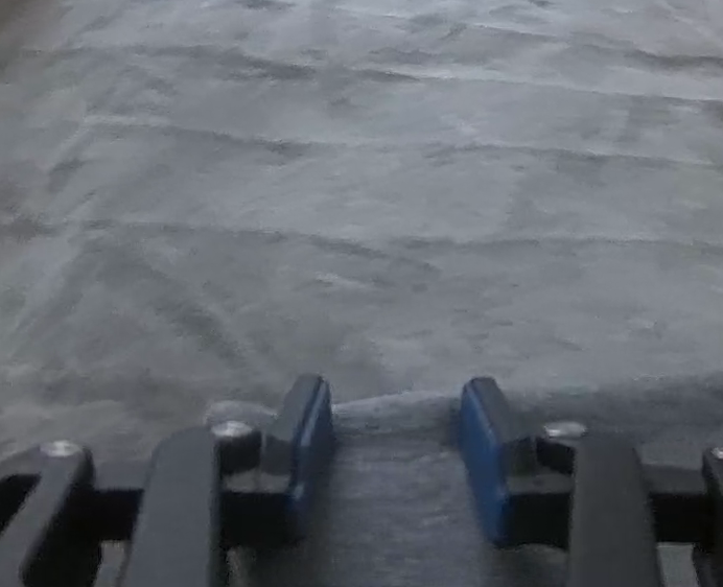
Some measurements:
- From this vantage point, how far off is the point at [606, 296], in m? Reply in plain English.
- From the viewpoint of this photo, the point at [606, 296] is 0.254 m away.
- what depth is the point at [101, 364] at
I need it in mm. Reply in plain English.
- The distance between the lens and the point at [101, 364] is 193 mm.
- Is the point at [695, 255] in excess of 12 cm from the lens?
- yes
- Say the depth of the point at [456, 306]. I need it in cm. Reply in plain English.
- In this image, the depth of the point at [456, 306] is roughly 23.7 cm.
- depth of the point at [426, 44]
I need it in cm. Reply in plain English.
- The z-distance from the camera to the point at [426, 44] is 37.1 cm.
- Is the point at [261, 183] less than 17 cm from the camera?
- no
